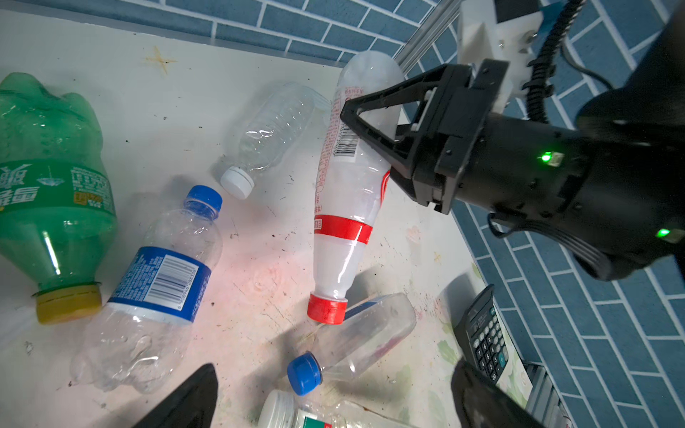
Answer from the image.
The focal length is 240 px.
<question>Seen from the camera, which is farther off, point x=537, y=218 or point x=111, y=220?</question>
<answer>That's point x=111, y=220.</answer>
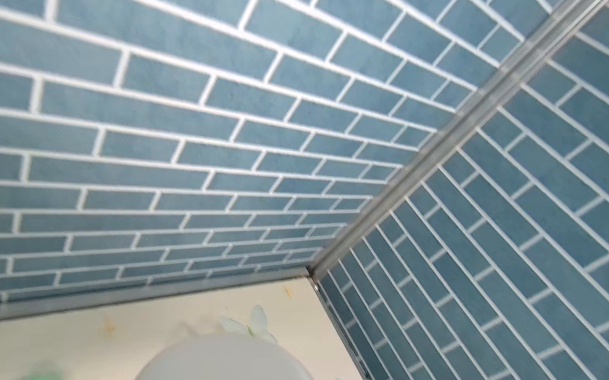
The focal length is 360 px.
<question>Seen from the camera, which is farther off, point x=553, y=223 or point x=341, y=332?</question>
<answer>That's point x=341, y=332.</answer>
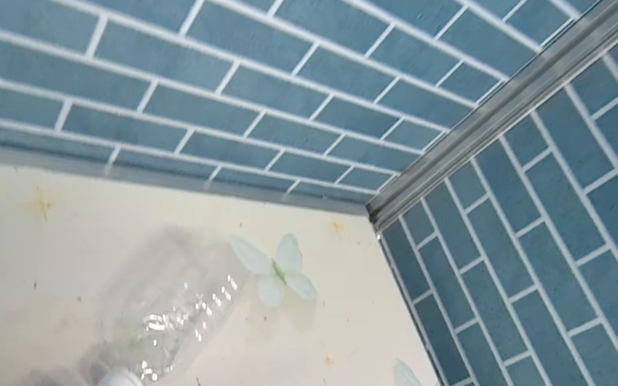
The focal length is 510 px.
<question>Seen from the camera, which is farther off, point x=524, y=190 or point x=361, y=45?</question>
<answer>That's point x=524, y=190.</answer>
